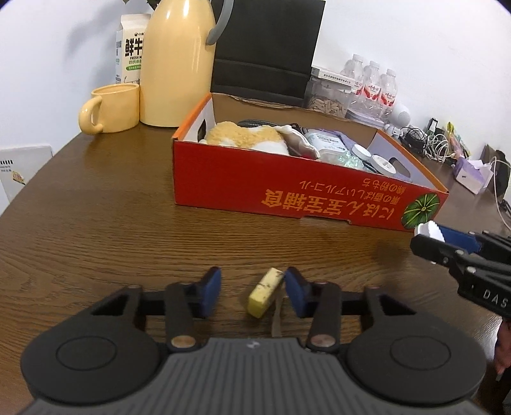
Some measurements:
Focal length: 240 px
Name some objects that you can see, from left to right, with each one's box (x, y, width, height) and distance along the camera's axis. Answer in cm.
1. yellow mug: [79, 83, 61, 52]; 32.9 cm
2. milk carton: [115, 14, 36, 70]; 32.6 cm
3. yellow pitcher: [140, 0, 93, 127]; 29.9 cm
4. red cardboard box: [173, 94, 275, 136]; 21.1 cm
5. plush toy: [201, 121, 88, 34]; 27.0 cm
6. small yellow block: [247, 268, 37, 50]; 14.6 cm
7. clear plastic container: [306, 77, 43, 40]; 51.2 cm
8. clear plastic bottle: [341, 54, 23, 55]; 54.9 cm
9. white bottle cap: [352, 144, 19, 17]; 31.1 cm
10. clear plastic bottle: [361, 61, 20, 56]; 56.5 cm
11. white bottle cap: [370, 155, 26, 22]; 28.0 cm
12. clear plastic bottle: [378, 69, 20, 52]; 56.7 cm
13. white bottle cap: [414, 221, 31, 21]; 17.0 cm
14. white cable: [425, 134, 28, 29]; 64.3 cm

